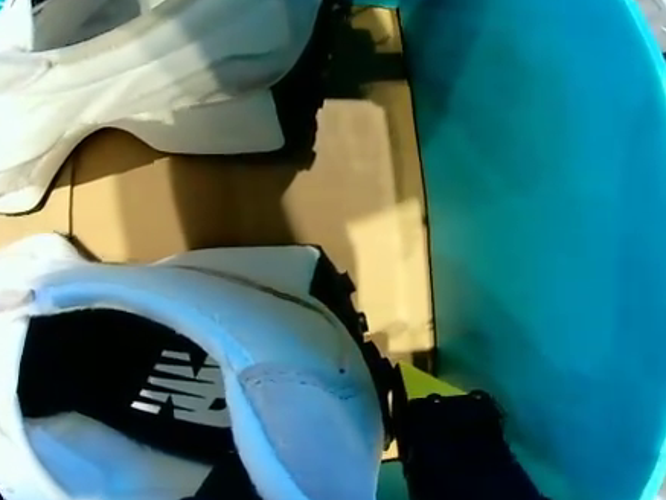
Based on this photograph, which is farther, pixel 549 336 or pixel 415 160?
pixel 415 160

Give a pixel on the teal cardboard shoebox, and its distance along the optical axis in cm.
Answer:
[537,171], 7.6 cm

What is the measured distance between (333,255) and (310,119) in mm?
73

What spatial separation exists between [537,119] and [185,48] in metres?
0.108

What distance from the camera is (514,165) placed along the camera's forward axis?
0.284ft

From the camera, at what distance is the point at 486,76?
0.302 feet

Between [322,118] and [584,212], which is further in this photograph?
[322,118]

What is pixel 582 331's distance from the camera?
6.1 centimetres

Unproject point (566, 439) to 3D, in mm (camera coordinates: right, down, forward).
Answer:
(65, 56, 62)

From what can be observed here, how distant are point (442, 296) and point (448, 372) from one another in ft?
0.130

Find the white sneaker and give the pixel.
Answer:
(264,369)

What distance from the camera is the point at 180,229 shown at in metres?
0.154

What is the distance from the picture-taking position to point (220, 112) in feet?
0.402

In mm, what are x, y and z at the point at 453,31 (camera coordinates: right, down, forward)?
(49, -93, 107)

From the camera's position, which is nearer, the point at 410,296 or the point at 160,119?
the point at 160,119

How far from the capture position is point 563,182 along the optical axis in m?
0.066

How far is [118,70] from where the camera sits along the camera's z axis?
7.5 cm

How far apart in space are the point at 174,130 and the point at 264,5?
0.253ft

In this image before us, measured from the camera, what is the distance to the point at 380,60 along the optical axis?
0.537 feet
